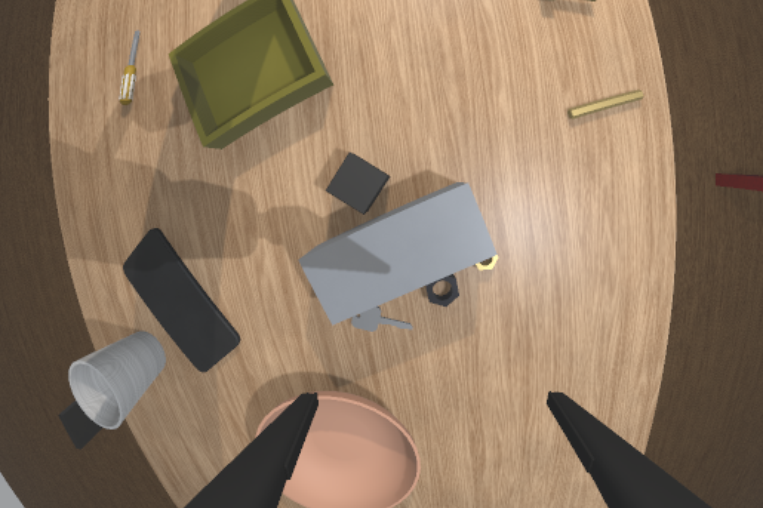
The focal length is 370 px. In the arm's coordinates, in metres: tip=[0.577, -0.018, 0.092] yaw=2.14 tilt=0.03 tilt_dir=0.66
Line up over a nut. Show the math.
Nut: at (448, 295)
Spot straight below the gripper: (421, 287)
Offset right in the picture ≈ 0.026 m
Offset up in the picture ≈ -0.023 m
Picture right, in the arm's axes = (cos(yaw), sin(yaw)) = (cos(2.14), sin(2.14)) = (-0.539, 0.842)
Picture up, in the arm's axes = (-sin(yaw), cos(yaw)) = (-0.842, -0.539)
Move = offset right × picture right + offset up × picture up = 0.026 × (-0.539, 0.842) + (-0.023) × (-0.842, -0.539) = (0.005, 0.034) m
New position = tip + move = (0.577, -0.018) + (0.005, 0.034) = (0.582, 0.016) m
Length of the move = √(0.005² + 0.034²) = 0.034 m
Lined up before the move (within 0.02 m)? 0.034 ≥ 0.02, so no
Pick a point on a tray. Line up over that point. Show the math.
Tray: at (248, 67)
Spot straight below the gripper: (421, 287)
Offset right in the picture ≈ -0.147 m
Offset up in the picture ≈ 0.176 m
Picture right, in the arm's axes = (cos(yaw), sin(yaw)) = (cos(2.14), sin(2.14)) = (-0.539, 0.842)
Picture up, in the arm's axes = (-sin(yaw), cos(yaw)) = (-0.842, -0.539)
Move = offset right × picture right + offset up × picture up = -0.147 × (-0.539, 0.842) + 0.176 × (-0.842, -0.539) = (-0.069, -0.219) m
New position = tip + move = (0.577, -0.018) + (-0.069, -0.219) = (0.508, -0.237) m
Length of the move = √((-0.069)² + (-0.219)²) = 0.230 m
Lined up before the move (within 0.02 m)? 0.230 ≥ 0.02, so no
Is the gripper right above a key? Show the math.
Key: at (375, 320)
Spot straight below the gripper: (421, 287)
Offset right in the picture ≈ -0.036 m
Offset up in the picture ≈ -0.047 m
Picture right, in the arm's axes = (cos(yaw), sin(yaw)) = (cos(2.14), sin(2.14)) = (-0.539, 0.842)
Picture up, in the arm's axes = (-sin(yaw), cos(yaw)) = (-0.842, -0.539)
Move = offset right × picture right + offset up × picture up = -0.036 × (-0.539, 0.842) + (-0.047) × (-0.842, -0.539) = (0.059, -0.005) m
New position = tip + move = (0.577, -0.018) + (0.059, -0.005) = (0.636, -0.023) m
Length of the move = √(0.059² + (-0.005)²) = 0.059 m
Lined up (within 0.02 m)? 0.059 ≥ 0.02, so no
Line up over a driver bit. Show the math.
Driver bit: at (605, 104)
Spot straight below the gripper: (421, 287)
Offset right in the picture ≈ 0.158 m
Offset up in the picture ≈ 0.152 m
Picture right, in the arm's axes = (cos(yaw), sin(yaw)) = (cos(2.14), sin(2.14)) = (-0.539, 0.842)
Picture up, in the arm's axes = (-sin(yaw), cos(yaw)) = (-0.842, -0.539)
Move = offset right × picture right + offset up × picture up = 0.158 × (-0.539, 0.842) + 0.152 × (-0.842, -0.539) = (-0.213, 0.051) m
New position = tip + move = (0.577, -0.018) + (-0.213, 0.051) = (0.364, 0.033) m
Length of the move = √((-0.213)² + 0.051²) = 0.219 m
Lined up before the move (within 0.02 m)? 0.219 ≥ 0.02, so no
